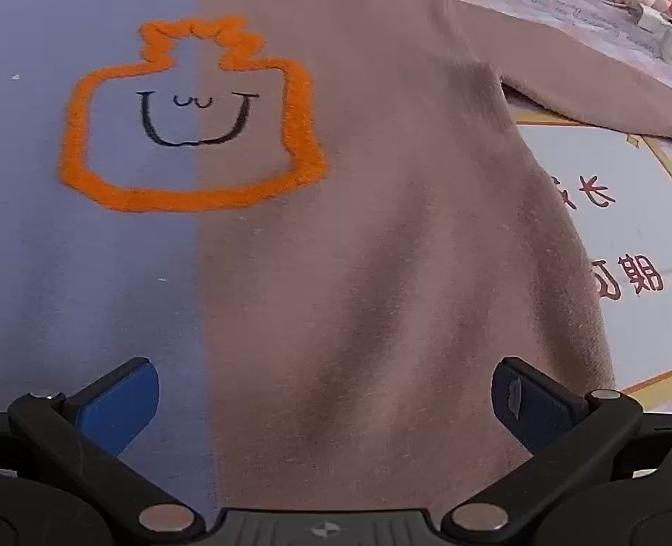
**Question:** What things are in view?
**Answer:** A two-tone garment, a white sheet with Chinese writing, and gripper jaws

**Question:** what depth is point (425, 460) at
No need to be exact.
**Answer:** 186mm

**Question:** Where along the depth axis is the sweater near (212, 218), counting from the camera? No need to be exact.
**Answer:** 233mm

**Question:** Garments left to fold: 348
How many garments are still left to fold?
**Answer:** 348 garments

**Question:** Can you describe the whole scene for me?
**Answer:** A long-sleeved garment, part blue-grey and part dusty pink, is spread out below a black gripper with two open jaws. The garment has a fuzzy orange outline on it with a smiling face inside. Part of a white sheet with red-brown Chinese writing and an orange border shows at the right.

